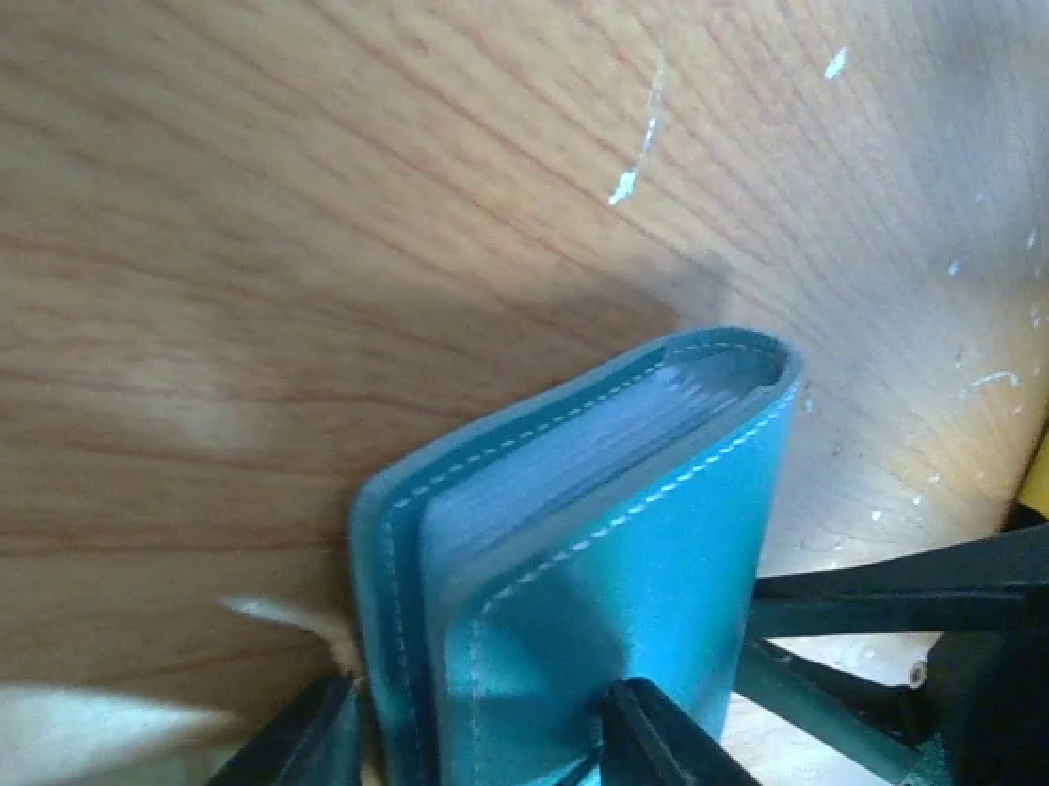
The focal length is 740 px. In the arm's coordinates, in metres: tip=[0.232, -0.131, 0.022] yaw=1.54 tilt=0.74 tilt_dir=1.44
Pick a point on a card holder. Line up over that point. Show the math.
Card holder: pixel (562, 547)
Where the gripper would land: (477, 724)
Offset right in the picture: about 0.003 m
Offset up in the picture: about 0.032 m
Picture right, in the arm's axes = (cos(yaw), sin(yaw)) = (cos(1.54), sin(1.54)) = (0.031, 1.000)
Picture up, in the arm's axes = (-sin(yaw), cos(yaw)) = (-1.000, 0.031)
Move = offset right * picture right + offset up * picture up = 0.003 * (0.031, 1.000) + 0.032 * (-1.000, 0.031) = (-0.032, 0.004) m
Goal = tip + move = (0.232, -0.131) + (-0.032, 0.004) = (0.200, -0.127) m
Distance to move = sqrt((-0.032)^2 + 0.004^2) = 0.032 m
Lined up before moving (within 0.02 m)? 0.032 >= 0.02, so no
